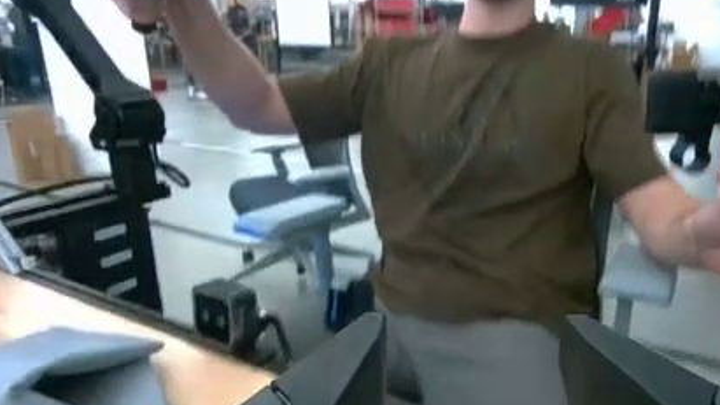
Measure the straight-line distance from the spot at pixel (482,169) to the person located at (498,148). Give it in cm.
My estimate is 3.2 centimeters.
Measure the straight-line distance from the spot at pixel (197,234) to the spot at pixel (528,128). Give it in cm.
My estimate is 232.7 centimeters.
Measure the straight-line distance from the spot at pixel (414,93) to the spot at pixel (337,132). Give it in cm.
My estimate is 12.4 centimeters.
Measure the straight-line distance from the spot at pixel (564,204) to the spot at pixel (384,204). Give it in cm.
My estimate is 24.4 centimeters.
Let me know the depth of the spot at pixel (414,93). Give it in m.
It's 0.727 meters away.
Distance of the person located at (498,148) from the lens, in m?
Roughly 0.683 meters.
